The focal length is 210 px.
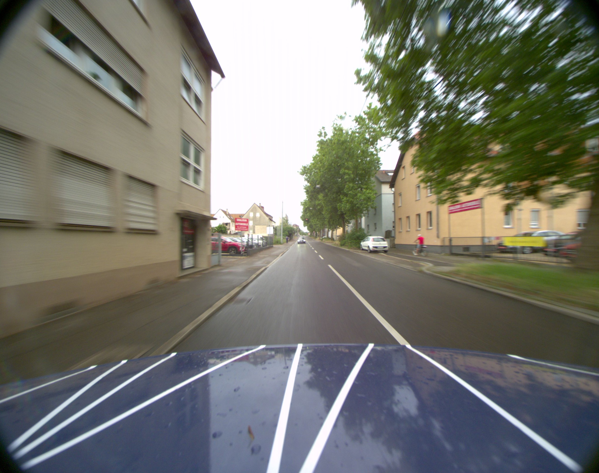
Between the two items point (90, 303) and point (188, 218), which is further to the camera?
point (188, 218)

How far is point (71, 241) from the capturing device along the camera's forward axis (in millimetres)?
4006

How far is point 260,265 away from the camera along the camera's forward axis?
493 inches

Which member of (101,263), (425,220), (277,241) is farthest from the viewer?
(277,241)

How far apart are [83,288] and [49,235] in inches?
47.5

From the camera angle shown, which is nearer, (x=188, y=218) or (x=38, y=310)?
(x=38, y=310)

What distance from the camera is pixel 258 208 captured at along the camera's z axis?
6830 cm

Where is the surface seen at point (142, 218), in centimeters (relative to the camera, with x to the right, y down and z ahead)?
(-437, -56, 581)

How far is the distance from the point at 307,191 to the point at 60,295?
32.6 metres

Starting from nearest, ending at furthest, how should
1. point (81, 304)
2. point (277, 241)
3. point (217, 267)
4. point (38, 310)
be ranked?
point (38, 310)
point (81, 304)
point (217, 267)
point (277, 241)

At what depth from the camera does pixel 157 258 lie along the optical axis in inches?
253

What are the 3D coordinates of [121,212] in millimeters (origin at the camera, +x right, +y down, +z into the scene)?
(-4380, -640, 5142)

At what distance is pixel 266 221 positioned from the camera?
68299mm

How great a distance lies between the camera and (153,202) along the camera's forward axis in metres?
6.25

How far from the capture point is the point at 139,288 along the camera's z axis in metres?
5.69

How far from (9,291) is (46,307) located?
2.01 feet

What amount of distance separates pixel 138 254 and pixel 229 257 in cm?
1116

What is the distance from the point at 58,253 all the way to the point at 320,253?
1761 centimetres

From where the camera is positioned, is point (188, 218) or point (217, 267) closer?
point (188, 218)

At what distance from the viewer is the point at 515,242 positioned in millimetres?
11576

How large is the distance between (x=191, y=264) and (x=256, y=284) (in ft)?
11.8

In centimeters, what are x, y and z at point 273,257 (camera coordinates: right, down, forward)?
(-228, 154, 1735)

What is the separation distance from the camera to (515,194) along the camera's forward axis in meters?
7.09
